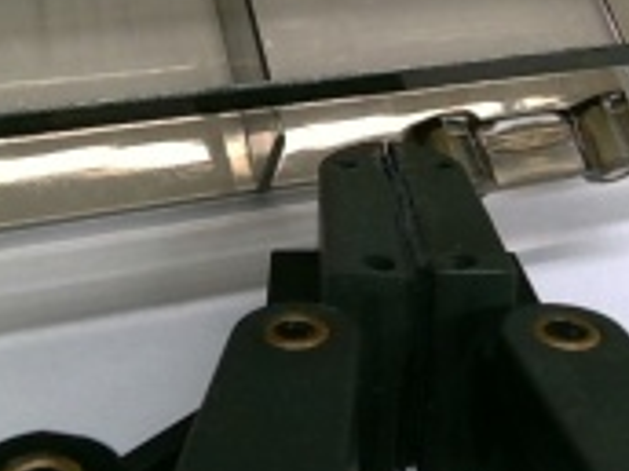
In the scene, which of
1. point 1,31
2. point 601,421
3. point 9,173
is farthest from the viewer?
point 1,31

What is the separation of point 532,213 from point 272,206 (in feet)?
0.136

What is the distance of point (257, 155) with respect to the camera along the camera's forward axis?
4.19 inches

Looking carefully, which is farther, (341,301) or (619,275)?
(619,275)

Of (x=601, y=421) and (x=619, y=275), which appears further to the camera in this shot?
(x=619, y=275)

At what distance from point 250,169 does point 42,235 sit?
0.030 metres

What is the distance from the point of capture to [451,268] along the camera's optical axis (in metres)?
0.064

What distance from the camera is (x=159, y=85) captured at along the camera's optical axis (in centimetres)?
12.2

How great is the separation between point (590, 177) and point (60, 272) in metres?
0.076

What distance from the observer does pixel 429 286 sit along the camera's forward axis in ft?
0.213

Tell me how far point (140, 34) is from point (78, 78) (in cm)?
1.3

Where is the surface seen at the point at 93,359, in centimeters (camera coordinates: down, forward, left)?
(1.6, 10.5, 2.9)

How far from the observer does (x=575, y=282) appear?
0.122 meters

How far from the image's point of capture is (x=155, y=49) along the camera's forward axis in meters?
0.124

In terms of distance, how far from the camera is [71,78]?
119 mm

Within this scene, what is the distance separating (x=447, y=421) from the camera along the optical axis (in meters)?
0.067

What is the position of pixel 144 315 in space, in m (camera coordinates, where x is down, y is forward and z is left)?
(0.011, 0.108, 0.023)
